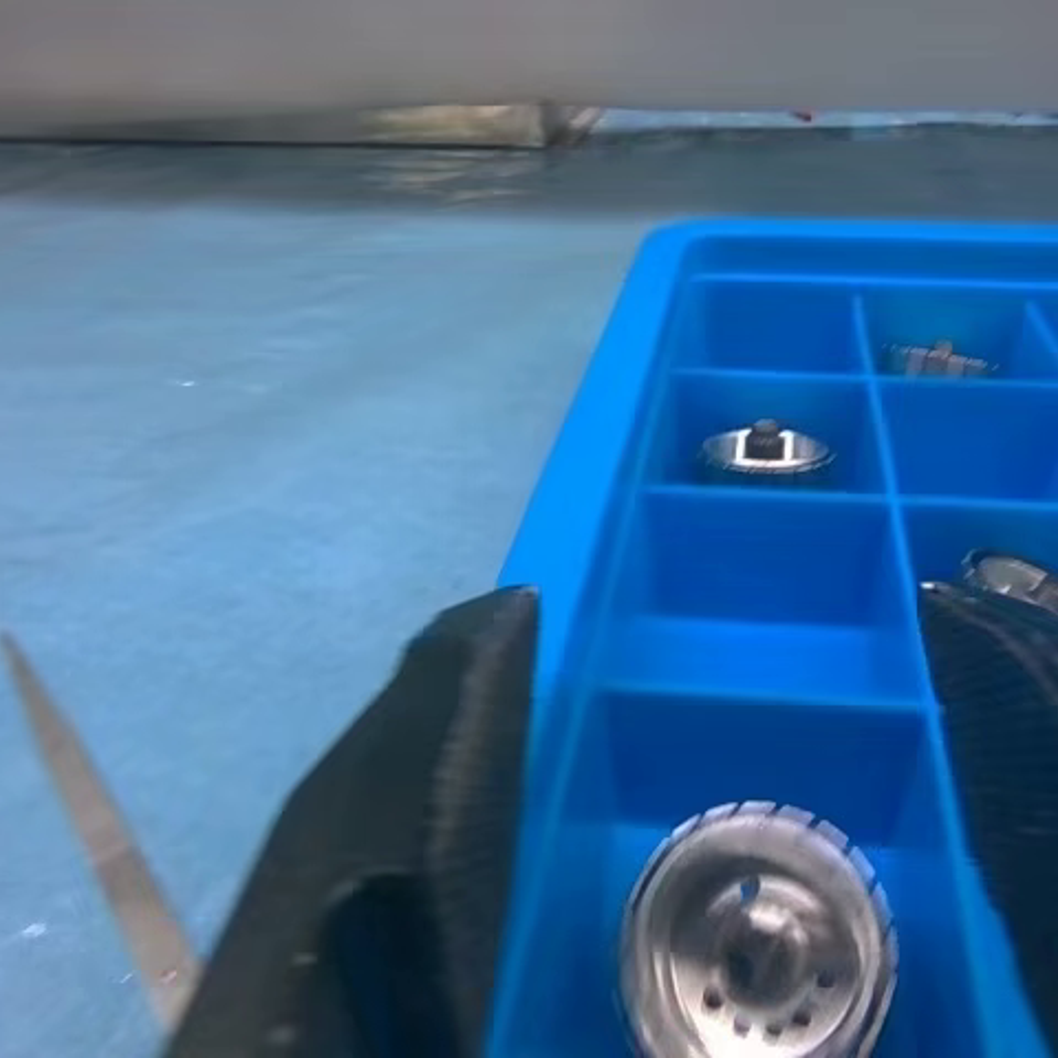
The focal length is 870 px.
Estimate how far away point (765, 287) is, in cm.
26.7
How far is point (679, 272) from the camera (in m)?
0.251
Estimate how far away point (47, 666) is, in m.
0.206
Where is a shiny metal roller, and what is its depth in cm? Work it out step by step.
Position in the image: (759, 948)
Endpoints: (622, 930), (893, 930)
Span in pixels = 893 - 622 = 271 px
Real span ≈ 3.8 cm
Depth = focal length × real span / span in pixels = 870 × 3.8 / 271 = 12.2 cm
